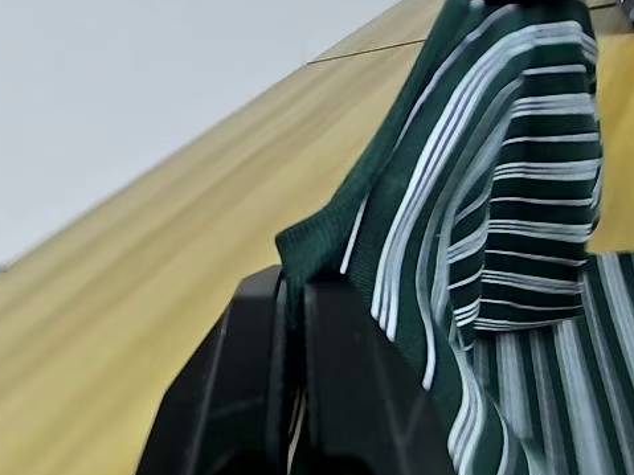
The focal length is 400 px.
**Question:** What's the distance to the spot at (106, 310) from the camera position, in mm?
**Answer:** 468

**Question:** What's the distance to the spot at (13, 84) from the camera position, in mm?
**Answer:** 581

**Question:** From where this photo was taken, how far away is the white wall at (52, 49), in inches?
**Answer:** 23.9

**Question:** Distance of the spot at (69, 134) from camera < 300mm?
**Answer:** no

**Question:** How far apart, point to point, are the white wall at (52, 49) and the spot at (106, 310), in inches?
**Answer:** 17.5

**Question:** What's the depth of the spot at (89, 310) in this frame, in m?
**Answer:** 0.478

